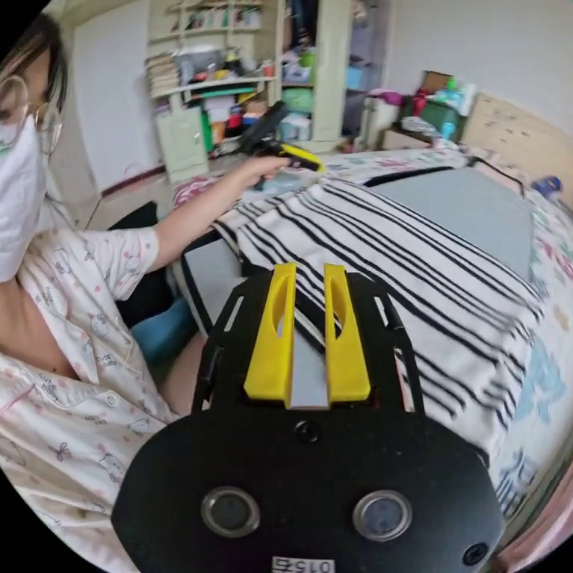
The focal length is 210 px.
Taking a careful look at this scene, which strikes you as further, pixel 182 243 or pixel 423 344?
pixel 182 243

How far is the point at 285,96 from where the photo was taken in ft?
7.917

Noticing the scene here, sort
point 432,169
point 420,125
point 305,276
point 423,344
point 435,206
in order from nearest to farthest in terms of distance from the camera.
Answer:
point 423,344 < point 305,276 < point 435,206 < point 432,169 < point 420,125

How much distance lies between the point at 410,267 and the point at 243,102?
3.615 meters

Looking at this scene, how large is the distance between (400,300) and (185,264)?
0.448 m

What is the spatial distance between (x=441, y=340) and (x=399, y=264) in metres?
0.179

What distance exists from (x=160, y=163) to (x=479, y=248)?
3.979 metres

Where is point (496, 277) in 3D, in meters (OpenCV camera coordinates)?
(0.492, -0.011, 0.340)

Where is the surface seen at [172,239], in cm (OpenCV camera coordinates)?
(-27.3, -10.7, 45.8)

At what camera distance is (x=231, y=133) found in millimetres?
2799

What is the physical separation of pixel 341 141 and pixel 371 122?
36.60 inches

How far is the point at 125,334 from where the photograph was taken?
42.3cm

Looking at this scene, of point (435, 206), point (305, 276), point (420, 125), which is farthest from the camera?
point (420, 125)

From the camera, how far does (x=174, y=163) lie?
2.390m

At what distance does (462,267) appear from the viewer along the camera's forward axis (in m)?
0.370

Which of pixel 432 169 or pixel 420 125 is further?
pixel 420 125

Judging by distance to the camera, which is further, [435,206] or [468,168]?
[468,168]

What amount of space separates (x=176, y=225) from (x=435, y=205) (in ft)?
2.564

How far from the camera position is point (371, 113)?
7.598 feet

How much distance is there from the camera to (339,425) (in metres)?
0.049

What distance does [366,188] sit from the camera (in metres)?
0.625

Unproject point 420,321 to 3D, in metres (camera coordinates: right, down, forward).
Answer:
(0.221, 0.062, 0.305)

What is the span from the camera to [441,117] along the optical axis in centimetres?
157.1
